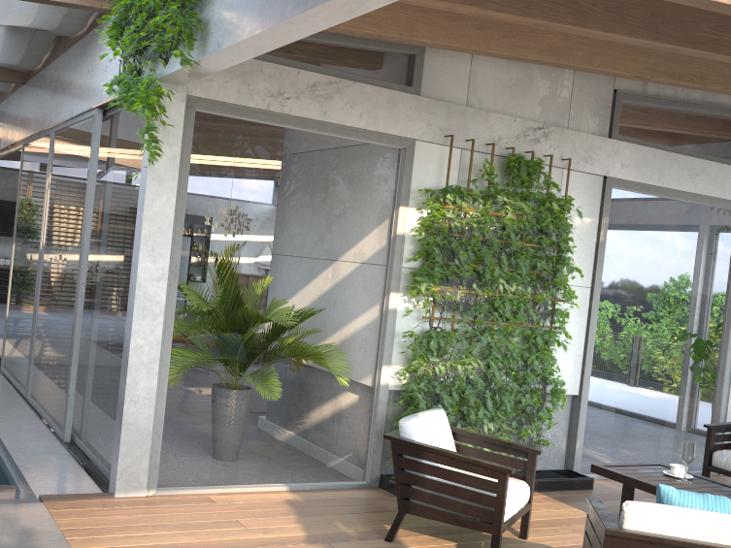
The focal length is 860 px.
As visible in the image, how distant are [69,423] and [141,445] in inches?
63.5

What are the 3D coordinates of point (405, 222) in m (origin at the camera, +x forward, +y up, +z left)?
(6.52, 0.39, -0.30)

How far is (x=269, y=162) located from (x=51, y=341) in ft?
10.0

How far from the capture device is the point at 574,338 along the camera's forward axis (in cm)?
751

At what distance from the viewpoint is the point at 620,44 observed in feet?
22.4

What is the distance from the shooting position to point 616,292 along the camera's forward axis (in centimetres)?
776

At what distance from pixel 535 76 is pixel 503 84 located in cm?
34

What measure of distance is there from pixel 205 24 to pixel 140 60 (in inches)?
26.8

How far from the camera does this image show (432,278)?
6.50 meters

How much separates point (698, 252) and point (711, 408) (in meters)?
1.54

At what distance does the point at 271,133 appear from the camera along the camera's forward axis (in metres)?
5.95

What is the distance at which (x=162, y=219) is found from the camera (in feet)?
18.1

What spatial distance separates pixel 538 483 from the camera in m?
6.98

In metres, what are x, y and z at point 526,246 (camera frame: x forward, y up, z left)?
(6.87, 0.21, -1.27)

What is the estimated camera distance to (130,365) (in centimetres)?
548

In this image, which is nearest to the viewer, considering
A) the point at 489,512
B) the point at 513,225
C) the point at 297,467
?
the point at 489,512

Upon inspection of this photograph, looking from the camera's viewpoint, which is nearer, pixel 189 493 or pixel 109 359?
pixel 189 493

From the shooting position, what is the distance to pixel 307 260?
20.2ft

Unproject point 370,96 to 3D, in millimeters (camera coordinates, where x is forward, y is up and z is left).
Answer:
(6275, 1289, -33)

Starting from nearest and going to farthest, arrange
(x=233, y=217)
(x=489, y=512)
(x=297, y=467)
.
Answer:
(x=489, y=512) < (x=233, y=217) < (x=297, y=467)

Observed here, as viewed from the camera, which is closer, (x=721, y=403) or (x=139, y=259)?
(x=139, y=259)

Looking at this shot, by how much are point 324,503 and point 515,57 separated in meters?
3.48

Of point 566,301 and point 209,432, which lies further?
point 566,301
